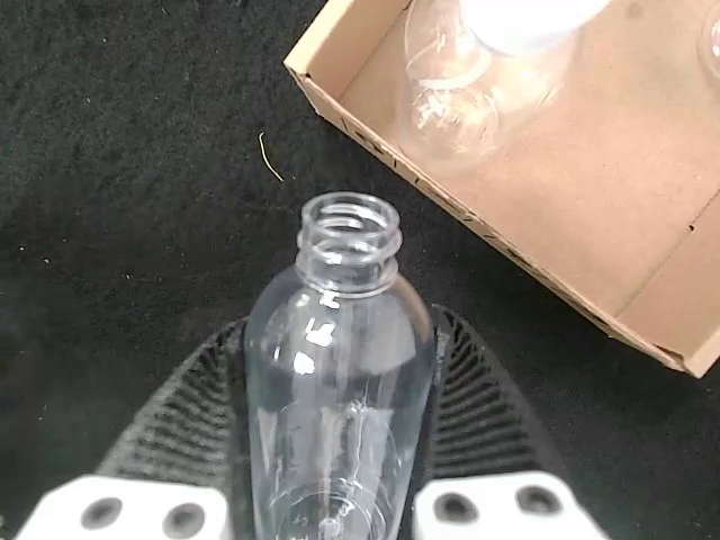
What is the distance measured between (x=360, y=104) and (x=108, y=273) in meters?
0.126

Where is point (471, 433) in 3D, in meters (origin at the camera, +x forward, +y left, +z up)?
(0.092, -0.021, -0.030)

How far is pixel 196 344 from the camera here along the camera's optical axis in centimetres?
21.4

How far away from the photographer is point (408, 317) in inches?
4.54

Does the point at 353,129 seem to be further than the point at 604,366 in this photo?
No

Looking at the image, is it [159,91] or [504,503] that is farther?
[159,91]

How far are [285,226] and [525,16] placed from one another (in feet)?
0.440

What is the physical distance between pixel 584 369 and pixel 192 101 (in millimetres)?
189

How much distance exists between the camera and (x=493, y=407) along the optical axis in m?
0.097

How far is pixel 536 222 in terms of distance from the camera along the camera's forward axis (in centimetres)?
20.0

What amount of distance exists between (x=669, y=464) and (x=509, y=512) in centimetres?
16.4

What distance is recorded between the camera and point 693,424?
198 mm

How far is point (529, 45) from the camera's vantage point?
4.08 inches

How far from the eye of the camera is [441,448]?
9.0 cm

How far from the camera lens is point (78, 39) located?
0.212 meters

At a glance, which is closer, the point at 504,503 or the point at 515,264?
the point at 504,503

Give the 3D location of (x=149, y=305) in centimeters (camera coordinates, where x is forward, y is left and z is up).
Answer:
(21.5, 8.6, -1.7)
